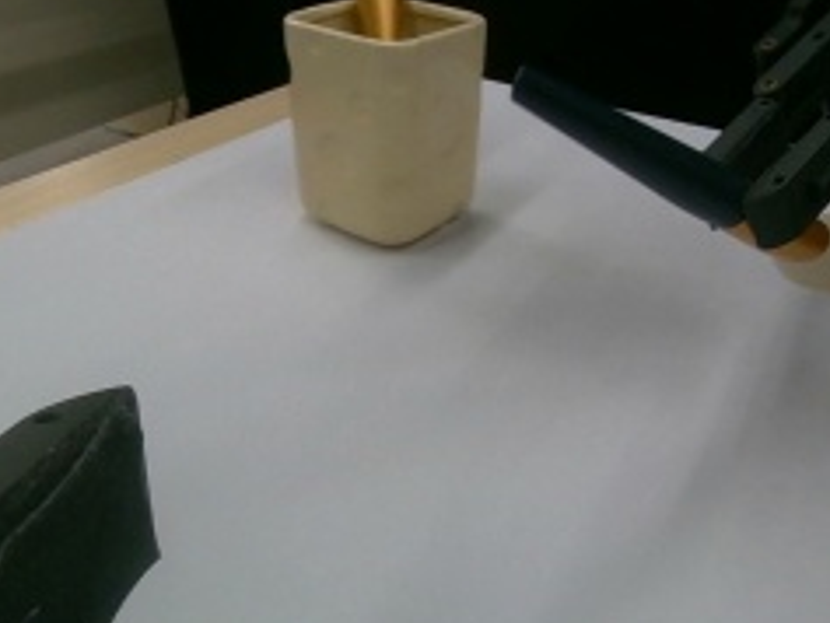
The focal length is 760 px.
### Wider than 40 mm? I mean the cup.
yes

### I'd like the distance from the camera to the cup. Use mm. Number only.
354

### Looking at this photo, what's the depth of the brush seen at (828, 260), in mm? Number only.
259

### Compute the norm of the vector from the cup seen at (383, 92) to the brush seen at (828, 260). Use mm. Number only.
206

